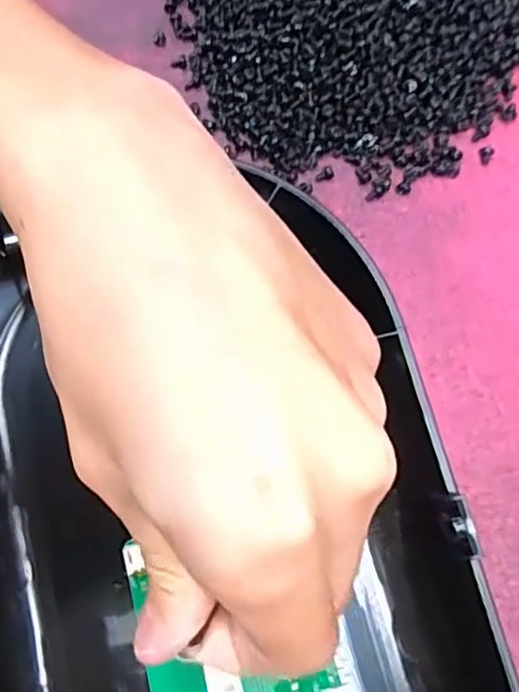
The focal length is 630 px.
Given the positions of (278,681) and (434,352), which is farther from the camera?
(434,352)

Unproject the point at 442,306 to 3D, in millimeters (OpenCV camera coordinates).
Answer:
(63, -16, 238)

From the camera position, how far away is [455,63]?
0.242 m

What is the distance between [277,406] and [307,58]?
0.161 metres

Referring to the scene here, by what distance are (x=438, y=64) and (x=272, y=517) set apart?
19.7 centimetres

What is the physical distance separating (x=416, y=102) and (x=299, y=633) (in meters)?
0.190

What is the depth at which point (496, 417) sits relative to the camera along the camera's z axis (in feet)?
0.777

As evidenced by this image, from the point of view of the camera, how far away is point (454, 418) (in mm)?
234

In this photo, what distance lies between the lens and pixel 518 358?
24.0cm

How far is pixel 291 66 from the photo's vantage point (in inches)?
9.02

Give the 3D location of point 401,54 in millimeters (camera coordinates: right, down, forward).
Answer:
(52, -110, 237)

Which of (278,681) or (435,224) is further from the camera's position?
(435,224)

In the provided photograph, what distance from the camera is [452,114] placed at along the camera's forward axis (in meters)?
0.244

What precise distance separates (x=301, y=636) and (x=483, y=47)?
217 mm

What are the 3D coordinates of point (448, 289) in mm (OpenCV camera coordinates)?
(66, -22, 240)

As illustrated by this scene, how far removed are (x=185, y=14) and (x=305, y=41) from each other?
51 millimetres

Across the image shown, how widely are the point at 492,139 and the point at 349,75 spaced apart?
0.060m

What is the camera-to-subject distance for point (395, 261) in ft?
0.779

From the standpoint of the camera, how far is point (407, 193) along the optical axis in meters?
0.241

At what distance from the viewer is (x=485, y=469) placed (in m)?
0.234
